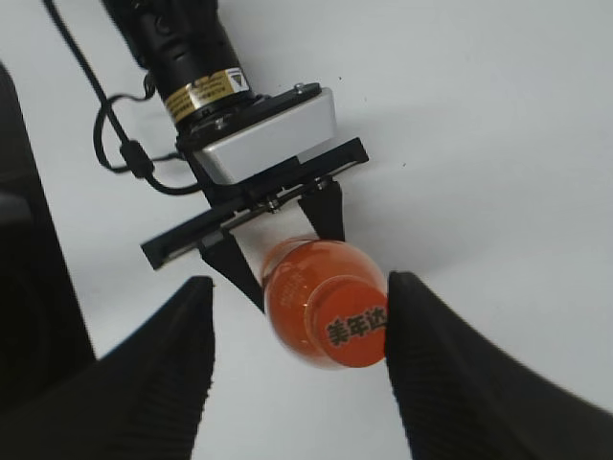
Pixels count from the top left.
Prompt: How far from the camera would you say the cap at column 351, row 323 is? Give it in centimeters. Answer in a sentence.
Response: The cap at column 351, row 323 appears at a camera distance of 15.8 centimetres.

Prompt: Who's farther from the camera here, the surface at column 180, row 364 or the surface at column 566, row 105? Answer in a sentence.
Response: Looking at the surface at column 180, row 364 and the surface at column 566, row 105, the one further back is the surface at column 566, row 105.

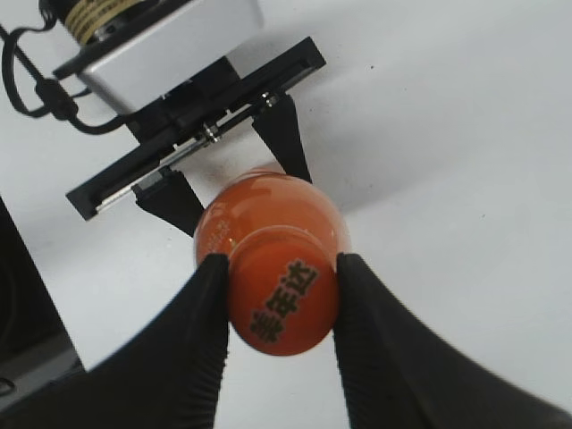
Prompt: How far from the camera would you say the orange cap at column 282, row 301 is? Give it in centimeters. Answer in a sentence.
Response: The orange cap at column 282, row 301 appears at a camera distance of 10.2 centimetres.

Prompt: Who's farther from the camera here, the surface at column 141, row 393 or the surface at column 372, row 203? Answer in a sentence.
Response: Looking at the surface at column 141, row 393 and the surface at column 372, row 203, the one further back is the surface at column 372, row 203.

